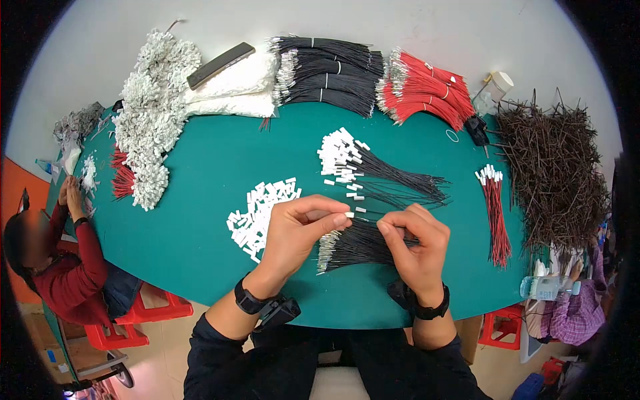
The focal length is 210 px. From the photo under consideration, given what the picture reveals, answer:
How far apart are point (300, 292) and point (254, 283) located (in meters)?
0.125

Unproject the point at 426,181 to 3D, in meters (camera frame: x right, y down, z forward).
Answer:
(0.229, -0.047, 0.379)

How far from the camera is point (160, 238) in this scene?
0.370m

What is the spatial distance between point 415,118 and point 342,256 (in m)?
0.373

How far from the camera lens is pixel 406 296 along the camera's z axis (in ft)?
0.858

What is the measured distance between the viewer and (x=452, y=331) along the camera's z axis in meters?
0.254

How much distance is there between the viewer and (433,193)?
37.8cm

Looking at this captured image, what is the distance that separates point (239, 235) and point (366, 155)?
0.940ft

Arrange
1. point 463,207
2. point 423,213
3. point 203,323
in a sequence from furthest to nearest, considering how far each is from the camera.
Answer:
point 463,207 → point 203,323 → point 423,213

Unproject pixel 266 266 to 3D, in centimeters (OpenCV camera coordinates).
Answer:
(-6.1, 7.7, 24.1)

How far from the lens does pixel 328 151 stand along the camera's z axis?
38.1 cm

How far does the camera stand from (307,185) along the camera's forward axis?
1.267ft

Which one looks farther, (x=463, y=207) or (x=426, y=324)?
(x=463, y=207)

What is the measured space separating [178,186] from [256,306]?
12.80 inches

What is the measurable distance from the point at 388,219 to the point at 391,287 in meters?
0.130

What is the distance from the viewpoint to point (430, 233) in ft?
0.642

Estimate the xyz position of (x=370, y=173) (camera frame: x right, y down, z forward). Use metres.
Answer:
(0.106, -0.058, 0.385)

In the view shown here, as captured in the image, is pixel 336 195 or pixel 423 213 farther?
pixel 336 195

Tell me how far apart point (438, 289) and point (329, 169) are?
27.7cm

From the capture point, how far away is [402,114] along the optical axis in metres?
0.407

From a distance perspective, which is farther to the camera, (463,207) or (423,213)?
(463,207)

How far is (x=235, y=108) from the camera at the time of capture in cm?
40.1

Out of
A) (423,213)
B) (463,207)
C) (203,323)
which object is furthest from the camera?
(463,207)
